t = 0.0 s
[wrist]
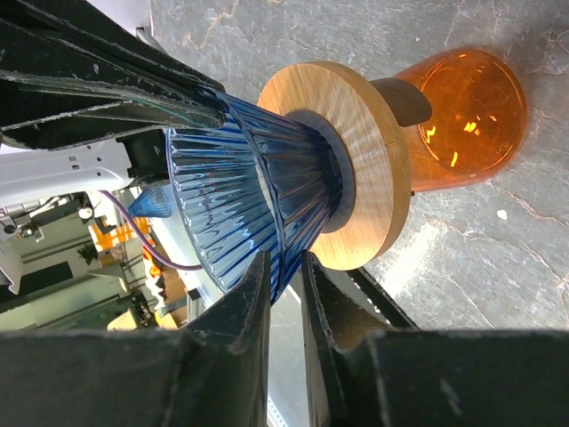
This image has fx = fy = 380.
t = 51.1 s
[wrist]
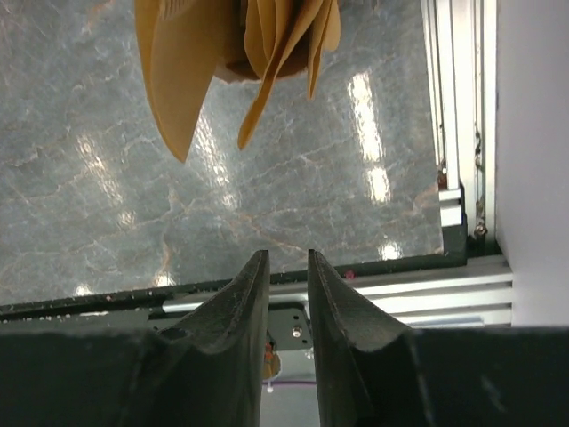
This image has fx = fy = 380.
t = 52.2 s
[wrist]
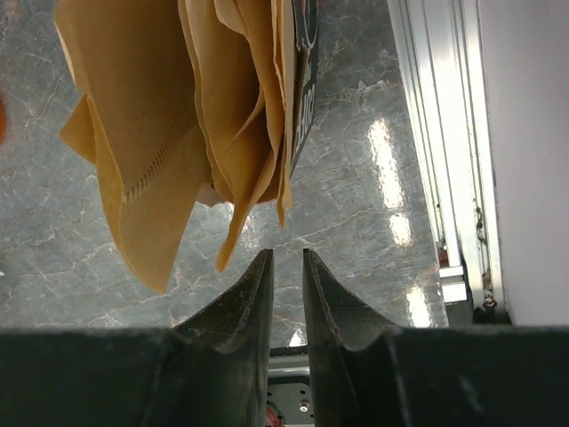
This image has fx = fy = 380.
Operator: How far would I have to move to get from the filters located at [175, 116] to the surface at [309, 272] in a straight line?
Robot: About 0.068 m.
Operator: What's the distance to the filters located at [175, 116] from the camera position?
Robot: About 0.129 m.
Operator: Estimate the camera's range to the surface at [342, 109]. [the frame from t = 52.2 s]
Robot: About 0.282 m.
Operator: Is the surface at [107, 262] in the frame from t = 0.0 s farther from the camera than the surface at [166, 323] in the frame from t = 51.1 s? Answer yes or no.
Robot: Yes.
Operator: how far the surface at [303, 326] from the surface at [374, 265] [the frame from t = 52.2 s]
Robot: About 0.105 m.
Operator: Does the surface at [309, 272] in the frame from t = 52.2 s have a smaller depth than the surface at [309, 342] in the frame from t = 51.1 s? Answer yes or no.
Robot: Yes.
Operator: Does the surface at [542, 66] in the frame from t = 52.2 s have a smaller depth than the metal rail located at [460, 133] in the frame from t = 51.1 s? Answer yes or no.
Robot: Yes.
